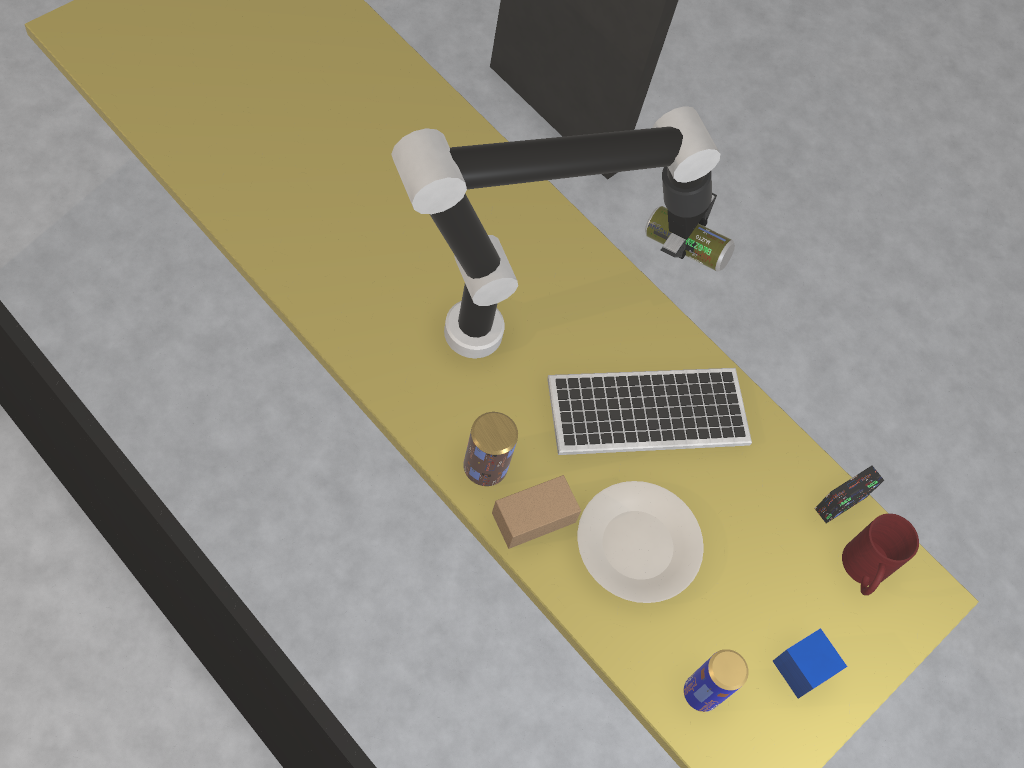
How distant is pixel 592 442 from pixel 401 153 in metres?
0.572

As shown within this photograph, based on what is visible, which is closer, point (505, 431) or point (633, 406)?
point (505, 431)

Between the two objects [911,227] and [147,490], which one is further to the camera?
[911,227]

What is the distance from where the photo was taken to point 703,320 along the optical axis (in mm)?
2726

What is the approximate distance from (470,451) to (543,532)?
160mm

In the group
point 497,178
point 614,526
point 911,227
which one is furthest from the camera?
point 911,227

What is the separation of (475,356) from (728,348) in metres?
1.006

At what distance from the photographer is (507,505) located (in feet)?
5.591

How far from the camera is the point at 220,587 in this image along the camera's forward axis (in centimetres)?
147.8

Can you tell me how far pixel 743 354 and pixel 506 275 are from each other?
3.756ft

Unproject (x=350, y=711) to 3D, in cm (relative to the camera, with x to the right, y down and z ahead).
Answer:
(-29.8, 60.5, 223.0)

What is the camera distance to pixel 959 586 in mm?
1792

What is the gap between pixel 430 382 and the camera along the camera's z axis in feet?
6.015

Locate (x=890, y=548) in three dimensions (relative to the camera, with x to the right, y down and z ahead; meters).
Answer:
(0.558, 0.243, 1.779)

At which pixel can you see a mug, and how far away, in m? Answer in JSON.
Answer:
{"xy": [888, 542], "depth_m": 1.777}

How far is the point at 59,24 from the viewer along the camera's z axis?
6.743ft

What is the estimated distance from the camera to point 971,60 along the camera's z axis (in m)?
3.216

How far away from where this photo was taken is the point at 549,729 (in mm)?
2262
